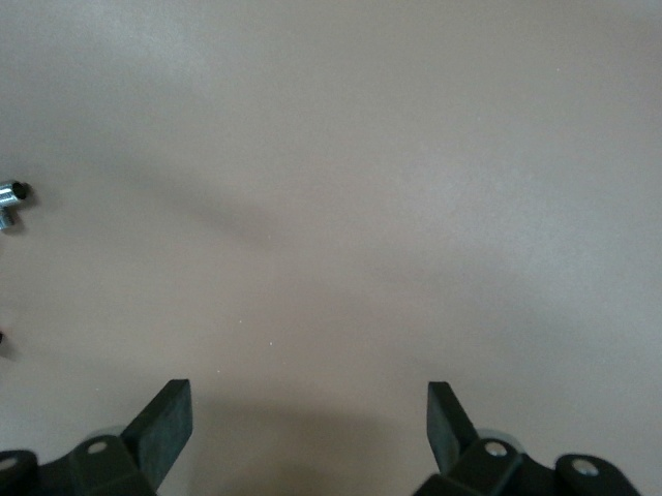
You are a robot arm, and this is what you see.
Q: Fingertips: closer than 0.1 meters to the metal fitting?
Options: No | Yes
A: No
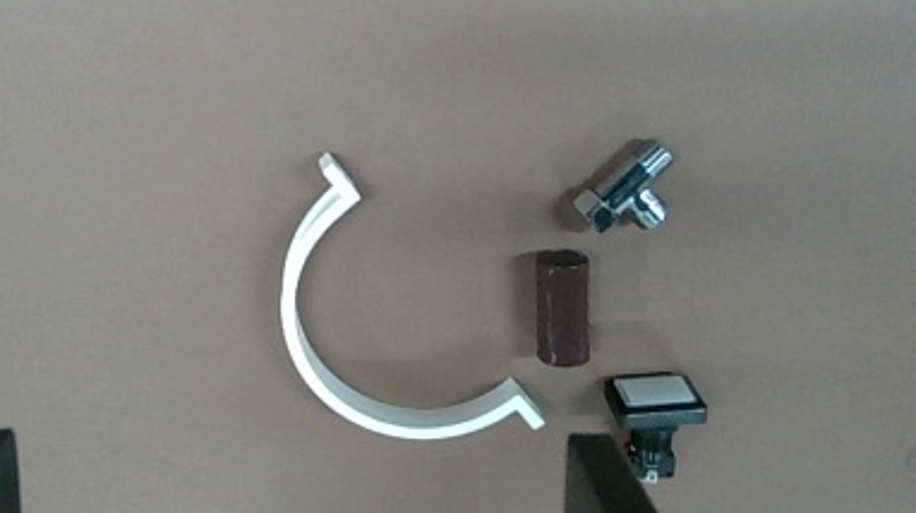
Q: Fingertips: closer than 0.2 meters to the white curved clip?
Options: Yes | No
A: No
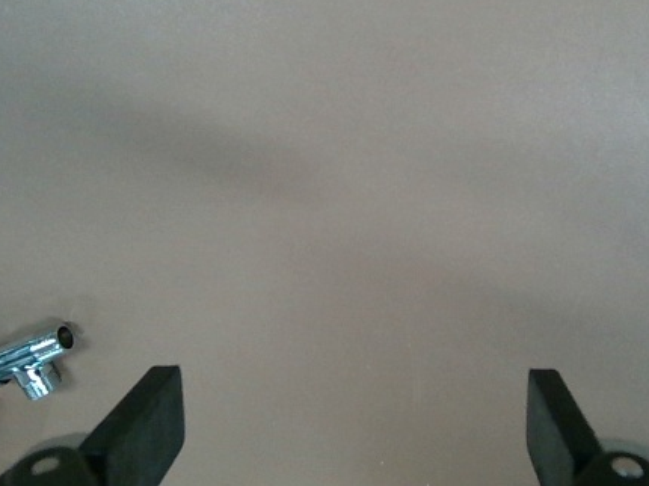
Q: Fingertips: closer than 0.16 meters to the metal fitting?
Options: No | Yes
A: No
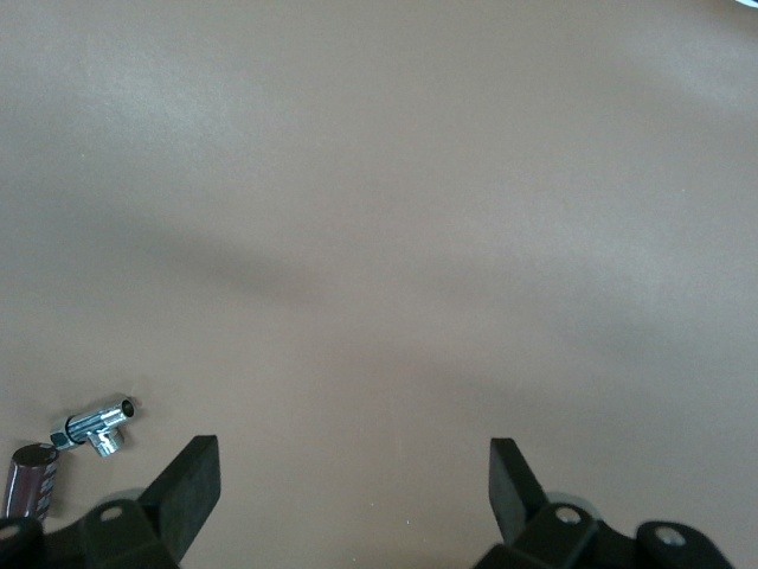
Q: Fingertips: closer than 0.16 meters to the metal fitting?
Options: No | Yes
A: No
